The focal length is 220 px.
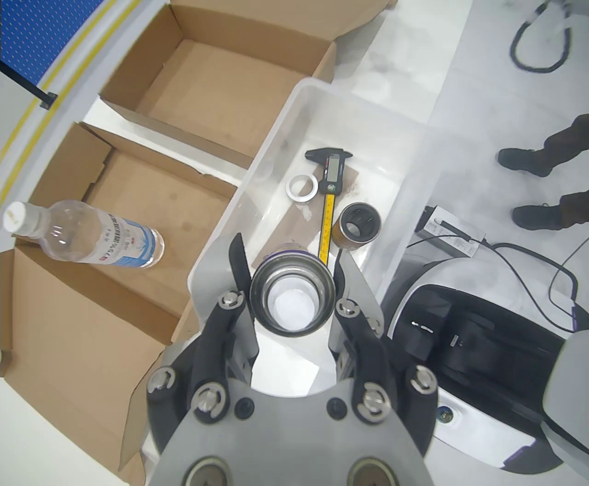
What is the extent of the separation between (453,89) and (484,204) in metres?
0.648

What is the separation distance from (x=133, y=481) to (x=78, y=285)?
304 millimetres

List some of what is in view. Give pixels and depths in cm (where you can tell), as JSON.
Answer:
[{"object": "brown-and-black bushing", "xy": [355, 226]}, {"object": "clear plastic bin", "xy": [295, 99]}, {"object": "digital caliper", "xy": [331, 179], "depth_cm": 32.9}, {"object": "clear water bottle", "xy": [87, 240]}, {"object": "white ring", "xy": [301, 187]}, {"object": "steel cylindrical sleeve", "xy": [291, 299], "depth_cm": 11.2}]

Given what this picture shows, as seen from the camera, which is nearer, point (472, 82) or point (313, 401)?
point (313, 401)

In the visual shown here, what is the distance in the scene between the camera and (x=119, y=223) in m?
0.264

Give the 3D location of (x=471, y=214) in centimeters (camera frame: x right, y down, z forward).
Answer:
(85.9, -17.9, 100.5)

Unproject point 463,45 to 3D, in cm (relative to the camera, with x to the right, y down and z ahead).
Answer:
(98.7, -117.9, 112.0)

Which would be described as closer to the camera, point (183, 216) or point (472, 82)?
point (183, 216)

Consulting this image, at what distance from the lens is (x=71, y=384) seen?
31.9cm

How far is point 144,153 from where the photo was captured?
1.080ft

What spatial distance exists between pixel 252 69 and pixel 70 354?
0.554 meters

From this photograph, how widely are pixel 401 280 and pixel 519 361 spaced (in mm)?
465

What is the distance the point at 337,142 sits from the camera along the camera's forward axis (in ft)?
1.144

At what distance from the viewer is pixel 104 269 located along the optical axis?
354 mm

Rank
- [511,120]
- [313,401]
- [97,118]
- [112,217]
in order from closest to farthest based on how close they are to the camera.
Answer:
1. [313,401]
2. [112,217]
3. [97,118]
4. [511,120]

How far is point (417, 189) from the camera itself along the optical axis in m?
0.265

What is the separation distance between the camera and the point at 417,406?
0.064 metres

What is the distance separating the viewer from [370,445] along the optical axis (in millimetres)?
52
